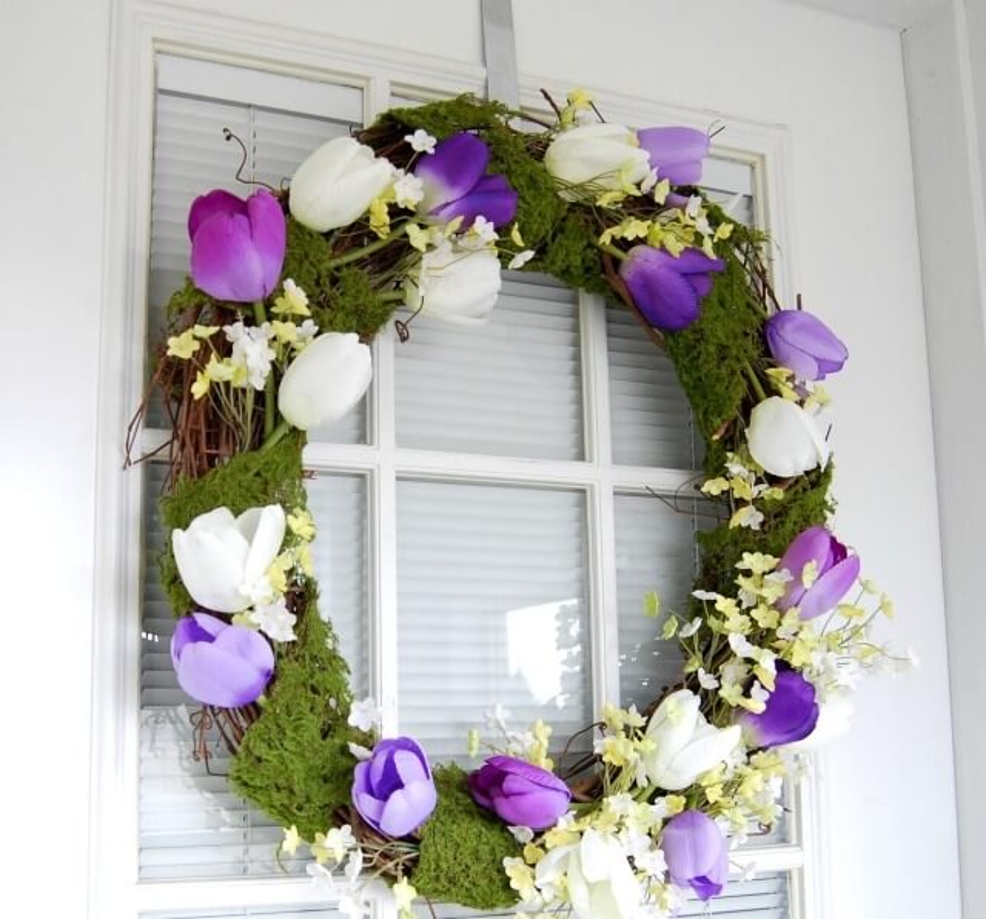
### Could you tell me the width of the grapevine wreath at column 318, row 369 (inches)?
Approx. 19.9 in

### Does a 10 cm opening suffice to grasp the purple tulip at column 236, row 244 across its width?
Yes

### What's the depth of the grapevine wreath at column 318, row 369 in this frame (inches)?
Approx. 50.5 in

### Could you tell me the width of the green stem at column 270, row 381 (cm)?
Approx. 0.6 cm

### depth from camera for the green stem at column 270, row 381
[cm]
Approx. 130.7 cm

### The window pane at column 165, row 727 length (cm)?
Approx. 26.4 cm

